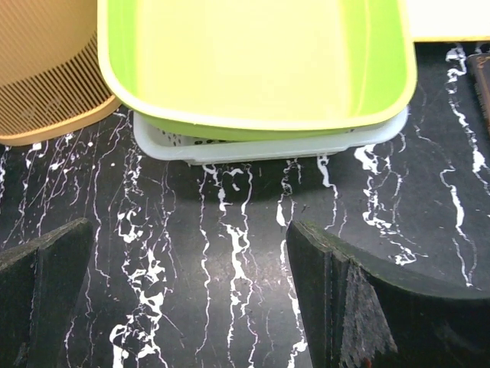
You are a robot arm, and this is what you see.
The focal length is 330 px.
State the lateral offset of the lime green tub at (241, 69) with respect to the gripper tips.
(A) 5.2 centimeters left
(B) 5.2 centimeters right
B
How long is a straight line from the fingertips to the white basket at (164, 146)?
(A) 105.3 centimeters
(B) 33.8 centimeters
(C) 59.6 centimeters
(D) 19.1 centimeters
D
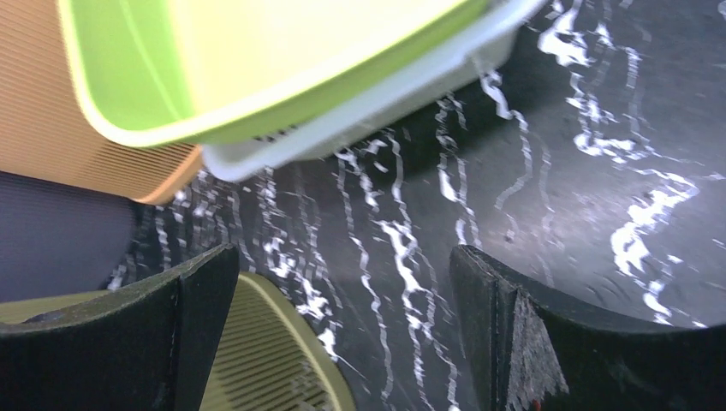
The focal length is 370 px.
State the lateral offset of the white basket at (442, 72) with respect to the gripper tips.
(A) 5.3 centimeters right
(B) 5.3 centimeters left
A
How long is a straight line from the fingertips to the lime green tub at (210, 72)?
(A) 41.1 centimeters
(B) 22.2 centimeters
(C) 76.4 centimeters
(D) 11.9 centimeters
B
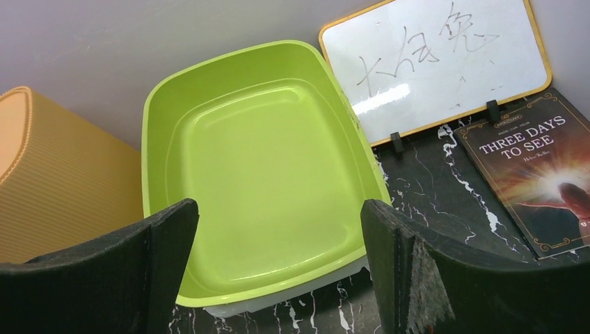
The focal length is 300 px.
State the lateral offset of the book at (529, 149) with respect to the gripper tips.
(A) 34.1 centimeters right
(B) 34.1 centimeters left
A
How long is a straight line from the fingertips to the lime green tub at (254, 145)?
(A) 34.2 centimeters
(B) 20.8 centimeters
A
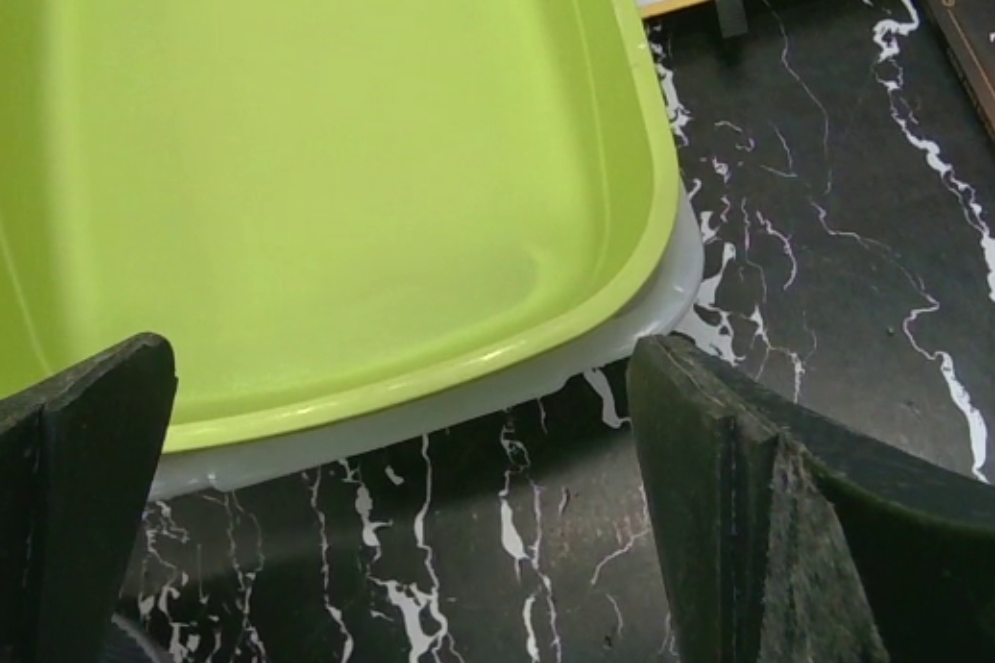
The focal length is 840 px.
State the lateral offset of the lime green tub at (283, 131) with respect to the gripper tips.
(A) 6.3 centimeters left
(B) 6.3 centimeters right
A
